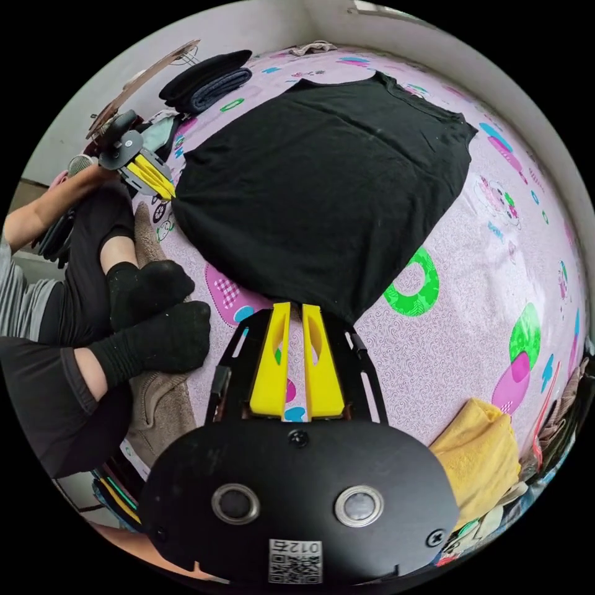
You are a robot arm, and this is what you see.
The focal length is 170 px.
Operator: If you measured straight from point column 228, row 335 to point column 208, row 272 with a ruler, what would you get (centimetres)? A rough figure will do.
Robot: Roughly 17 centimetres in a straight line.
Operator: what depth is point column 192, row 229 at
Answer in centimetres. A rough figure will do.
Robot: The camera is 43 centimetres from point column 192, row 229.
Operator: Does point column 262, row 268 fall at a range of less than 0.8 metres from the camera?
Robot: Yes
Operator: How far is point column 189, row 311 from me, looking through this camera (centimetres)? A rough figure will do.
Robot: I'd estimate 36 centimetres.
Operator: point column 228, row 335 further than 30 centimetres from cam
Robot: Yes
